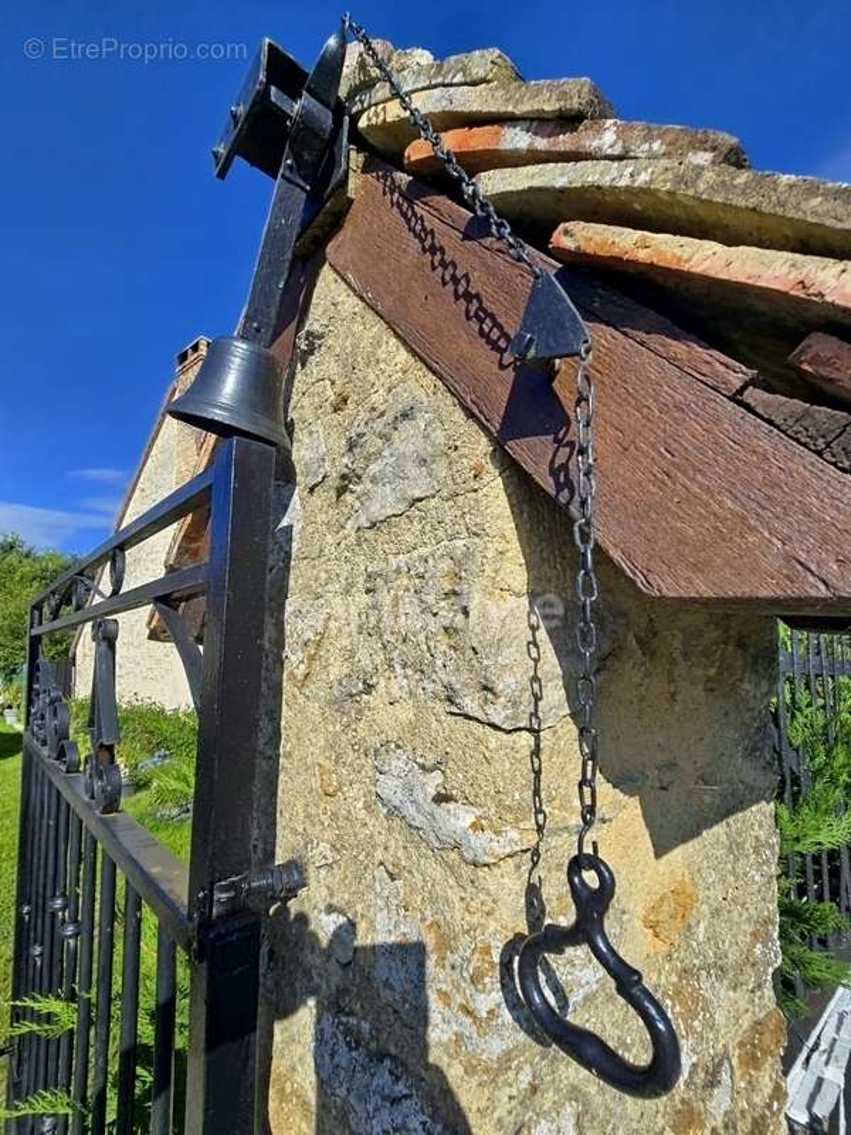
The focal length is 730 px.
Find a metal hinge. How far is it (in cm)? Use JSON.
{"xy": [258, 890], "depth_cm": 71.2}
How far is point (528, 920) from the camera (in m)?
0.743
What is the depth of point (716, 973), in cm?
89.4
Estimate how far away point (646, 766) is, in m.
0.847
